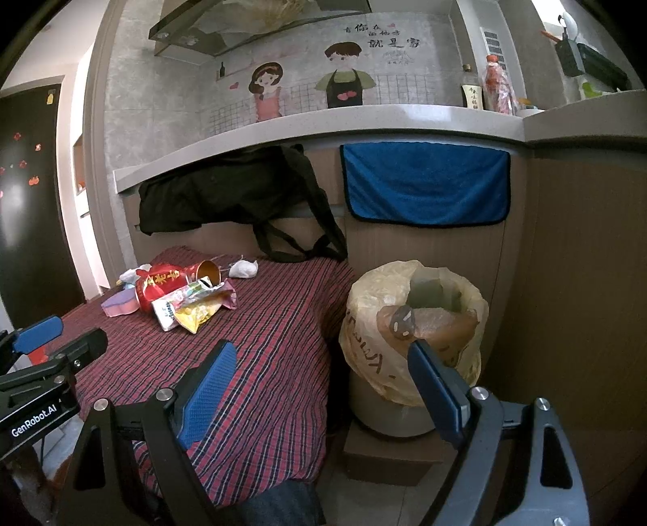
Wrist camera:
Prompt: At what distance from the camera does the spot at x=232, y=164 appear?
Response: Approximately 55.2 centimeters.

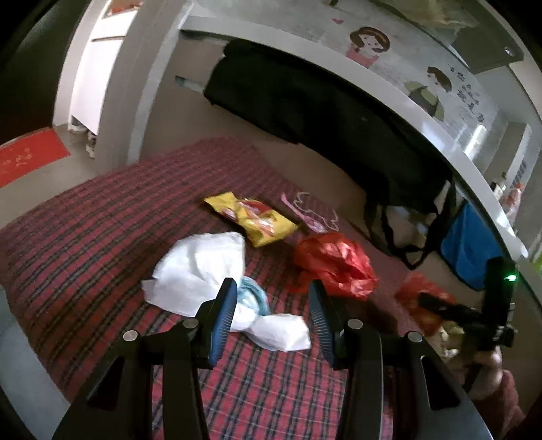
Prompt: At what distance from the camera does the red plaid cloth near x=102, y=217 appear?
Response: Approximately 17.0 centimeters.

